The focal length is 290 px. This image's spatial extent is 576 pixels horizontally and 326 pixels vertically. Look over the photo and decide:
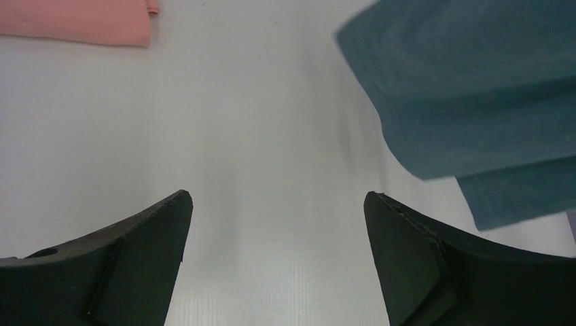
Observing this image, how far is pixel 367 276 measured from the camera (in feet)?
1.261

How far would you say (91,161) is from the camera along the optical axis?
0.969ft

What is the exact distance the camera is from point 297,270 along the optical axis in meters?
0.348

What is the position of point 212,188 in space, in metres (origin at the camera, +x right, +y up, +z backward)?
(-0.087, -0.029, -0.337)

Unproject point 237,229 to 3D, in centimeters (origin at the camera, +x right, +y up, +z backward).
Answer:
(-5.8, -7.6, -33.4)

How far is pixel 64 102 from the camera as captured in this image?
11.86 inches

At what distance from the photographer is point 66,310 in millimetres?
62

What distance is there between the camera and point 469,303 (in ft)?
0.224

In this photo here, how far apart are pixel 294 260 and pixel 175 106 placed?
0.759 feet

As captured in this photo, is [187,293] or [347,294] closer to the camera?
[187,293]

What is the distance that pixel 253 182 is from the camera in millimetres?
358

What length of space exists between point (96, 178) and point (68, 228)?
0.170 ft

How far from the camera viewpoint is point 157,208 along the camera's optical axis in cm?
11.8

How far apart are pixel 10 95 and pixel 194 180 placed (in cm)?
19.3

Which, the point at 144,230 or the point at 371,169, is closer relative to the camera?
the point at 144,230

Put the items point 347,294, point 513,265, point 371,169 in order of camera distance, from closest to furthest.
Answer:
point 513,265 < point 347,294 < point 371,169

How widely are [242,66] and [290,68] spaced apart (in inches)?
2.92

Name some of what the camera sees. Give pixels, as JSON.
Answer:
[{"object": "teal shirt", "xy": [475, 102]}]
